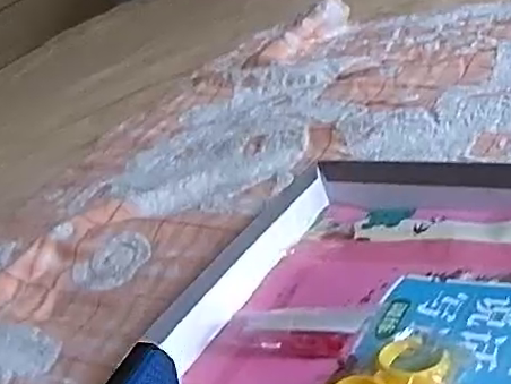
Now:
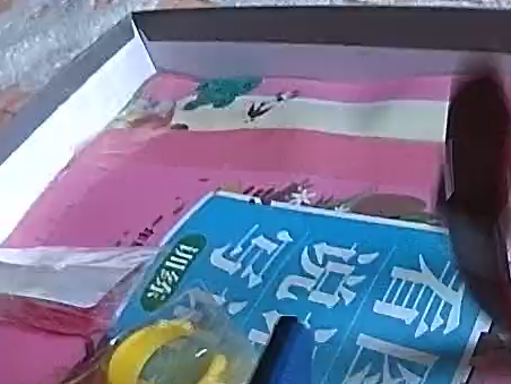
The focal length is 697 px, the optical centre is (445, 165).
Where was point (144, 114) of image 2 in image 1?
[330, 231]
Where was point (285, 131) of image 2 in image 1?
[443, 241]
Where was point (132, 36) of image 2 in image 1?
[315, 180]
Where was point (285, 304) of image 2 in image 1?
[473, 328]
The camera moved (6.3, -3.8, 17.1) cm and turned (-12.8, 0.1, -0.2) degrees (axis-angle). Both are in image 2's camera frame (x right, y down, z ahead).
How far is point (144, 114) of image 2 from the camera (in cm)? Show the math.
Match in image 1: (330, 231)
Lens distortion: too large to triangulate
Depth by eye ≈ 31.6 cm
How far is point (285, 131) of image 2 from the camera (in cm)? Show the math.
Match in image 1: (443, 241)
Lens distortion: small
Without the rotation = (443, 241) rotated by (12.8, -0.1, 0.2) degrees = (442, 85)
Parallax in x = 442 − 285 = 157 px
Pixels from centre = 442 − 445 = -3 px
Depth = (focal length × move right − pixels from centre × move ahead) ÷ parallax = (697 × 6.3 − (-3) × 17.1) ÷ 157 = (4391.1 − (-51.3)) ÷ 157 = 4442.4 ÷ 157 = 28.3 cm
